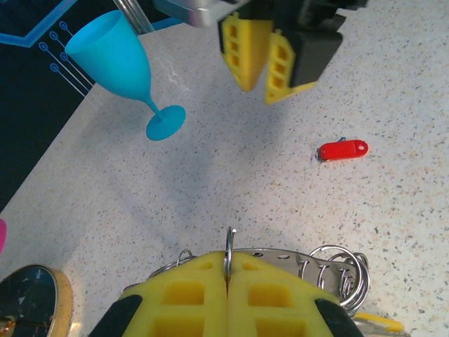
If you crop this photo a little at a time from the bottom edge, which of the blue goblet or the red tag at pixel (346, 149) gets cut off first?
the red tag

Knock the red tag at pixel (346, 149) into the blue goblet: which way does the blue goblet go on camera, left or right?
left

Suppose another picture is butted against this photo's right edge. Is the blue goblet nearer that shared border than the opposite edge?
no

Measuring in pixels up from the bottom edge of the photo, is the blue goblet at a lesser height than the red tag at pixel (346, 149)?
no

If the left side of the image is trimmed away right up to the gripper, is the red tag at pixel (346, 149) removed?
no

